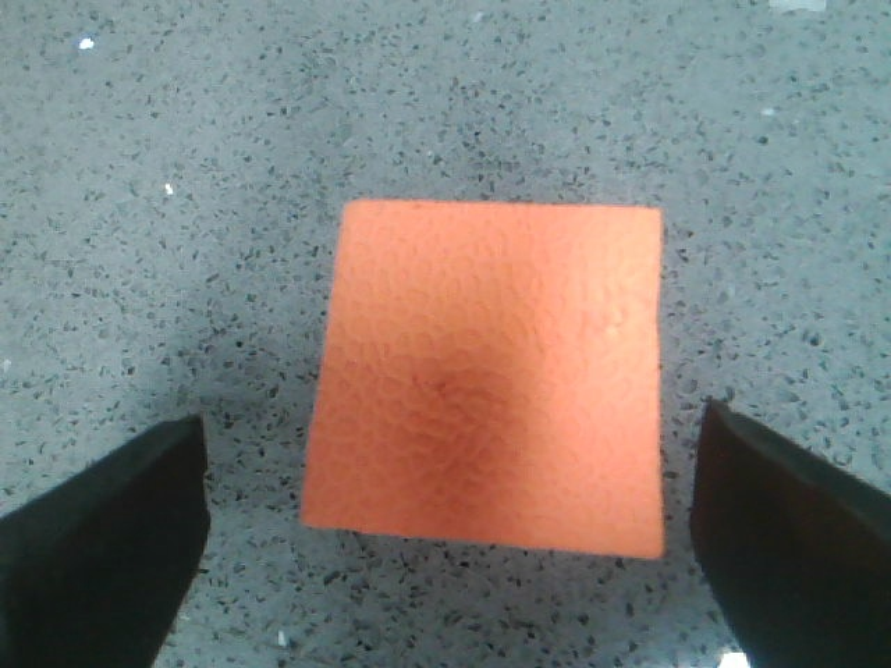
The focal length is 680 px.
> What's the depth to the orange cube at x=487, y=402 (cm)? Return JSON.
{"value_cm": 11.5}
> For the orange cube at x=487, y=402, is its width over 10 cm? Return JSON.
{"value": false}
